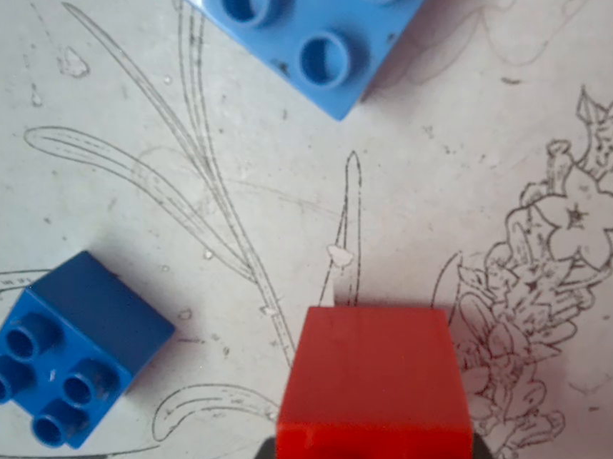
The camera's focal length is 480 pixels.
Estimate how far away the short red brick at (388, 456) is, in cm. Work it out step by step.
Physical size ≈ 3.2 cm
Opposite edges: (276, 456), (471, 456)
Apparent size = 471 - 276 = 195 px
Depth = focal length * physical size / apparent size = 480 * 3.2 / 195 = 7.9 cm
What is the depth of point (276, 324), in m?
0.125
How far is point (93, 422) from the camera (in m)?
0.119
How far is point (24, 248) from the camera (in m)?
0.131
